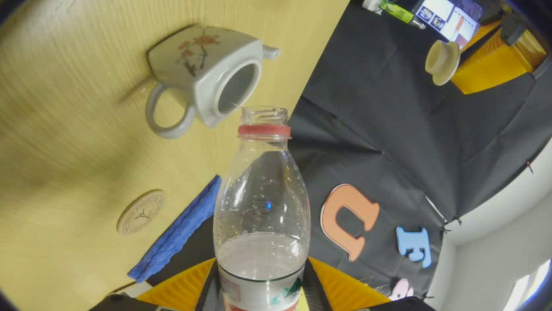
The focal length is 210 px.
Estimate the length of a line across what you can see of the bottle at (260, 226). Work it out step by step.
Actual size ≈ 5.6 cm
Edges: (214, 226), (310, 226)
Apparent size = 310 - 214 = 96 px
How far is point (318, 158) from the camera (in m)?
0.857
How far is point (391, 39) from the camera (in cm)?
72.1
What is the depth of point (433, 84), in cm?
74.5
